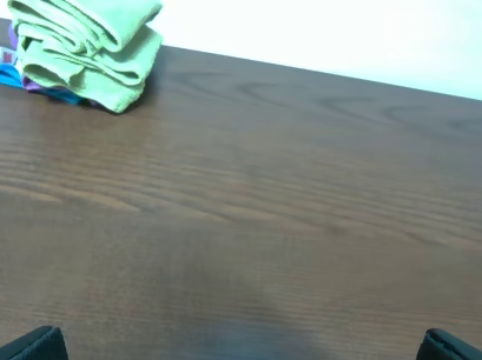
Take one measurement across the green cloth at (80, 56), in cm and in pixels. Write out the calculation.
True size ≈ 13.8 cm
Edges: (19, 56), (154, 56)
Apparent size = 154 - 19 = 135 px
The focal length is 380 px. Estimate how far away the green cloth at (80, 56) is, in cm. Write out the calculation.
Depth = focal length × true size / apparent size = 380 × 13.8 / 135 = 38.8 cm
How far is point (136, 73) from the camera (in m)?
0.396
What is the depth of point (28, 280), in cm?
25.3
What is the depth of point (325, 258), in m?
0.316
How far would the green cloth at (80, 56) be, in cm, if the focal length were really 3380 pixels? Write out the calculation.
Depth = focal length × true size / apparent size = 3380 × 13.8 / 135 = 345.5 cm
